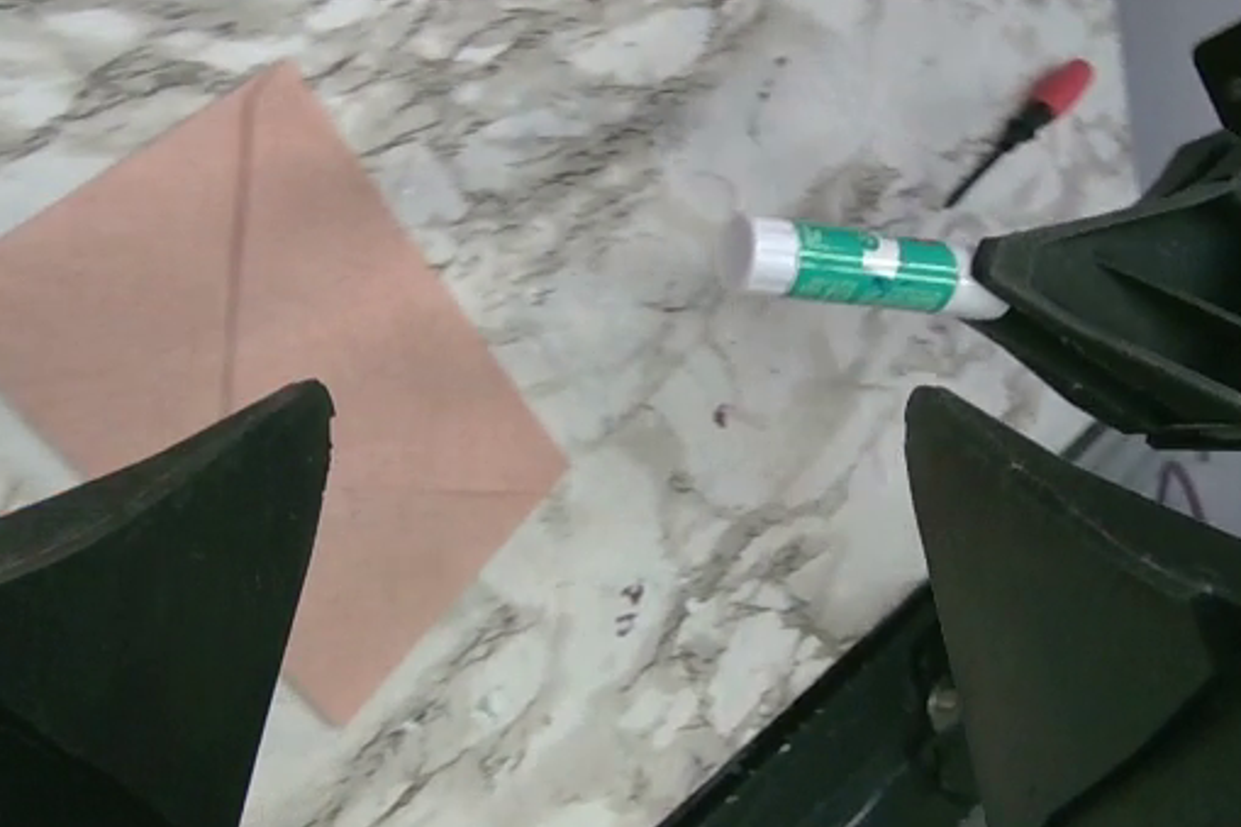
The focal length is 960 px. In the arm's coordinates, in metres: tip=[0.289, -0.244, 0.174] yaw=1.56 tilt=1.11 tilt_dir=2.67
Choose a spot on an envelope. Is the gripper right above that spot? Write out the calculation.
Envelope: at (232, 264)
Spot straight below the gripper: (253, 380)
Gap right in the picture ≈ -0.008 m
Gap up in the picture ≈ 0.032 m
Picture right, in the arm's axes = (cos(yaw), sin(yaw)) = (cos(1.56), sin(1.56)) = (0.011, 1.000)
Picture up, in the arm's axes = (-sin(yaw), cos(yaw)) = (-1.000, 0.011)
Move = gap right × picture right + gap up × picture up = -0.008 × (0.011, 1.000) + 0.032 × (-1.000, 0.011) = (-0.032, -0.008) m
New position = tip + move = (0.289, -0.244) + (-0.032, -0.008) = (0.257, -0.252) m
Length of the move = √((-0.032)² + (-0.008)²) = 0.033 m
Lined up (within 0.02 m)? 0.033 ≥ 0.02, so no
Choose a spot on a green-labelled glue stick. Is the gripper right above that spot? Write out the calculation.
Green-labelled glue stick: at (776, 257)
Spot straight below the gripper: (253, 380)
Gap right in the picture ≈ 0.076 m
Gap up in the picture ≈ 0.031 m
Picture right, in the arm's axes = (cos(yaw), sin(yaw)) = (cos(1.56), sin(1.56)) = (0.011, 1.000)
Picture up, in the arm's axes = (-sin(yaw), cos(yaw)) = (-1.000, 0.011)
Move = gap right × picture right + gap up × picture up = 0.076 × (0.011, 1.000) + 0.031 × (-1.000, 0.011) = (-0.030, 0.076) m
New position = tip + move = (0.289, -0.244) + (-0.030, 0.076) = (0.259, -0.168) m
Length of the move = √((-0.030)² + 0.076²) = 0.082 m
Lined up (within 0.02 m)? 0.082 ≥ 0.02, so no
